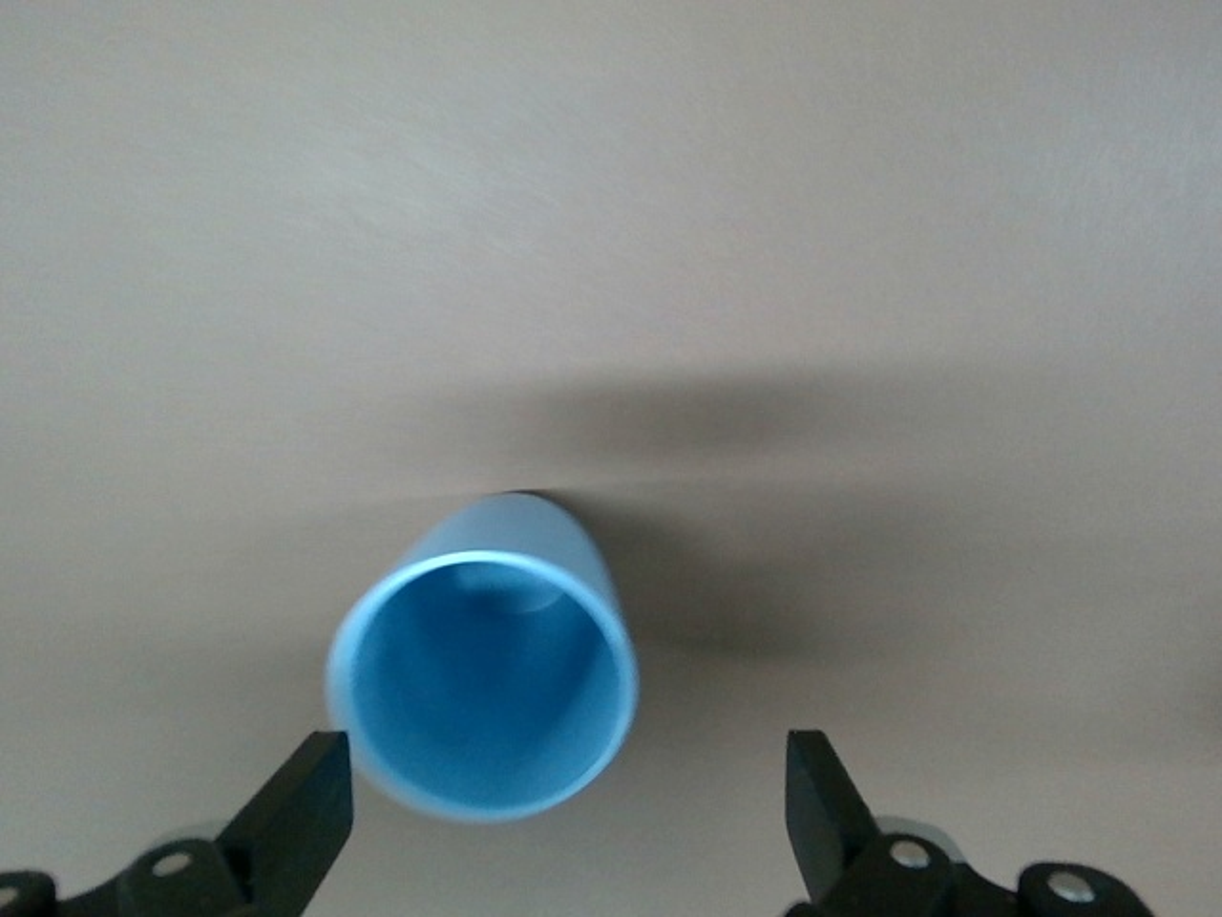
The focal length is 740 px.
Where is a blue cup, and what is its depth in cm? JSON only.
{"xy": [482, 669], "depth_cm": 25.6}
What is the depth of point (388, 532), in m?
0.284
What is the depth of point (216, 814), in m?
0.311
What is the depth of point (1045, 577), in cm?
30.5
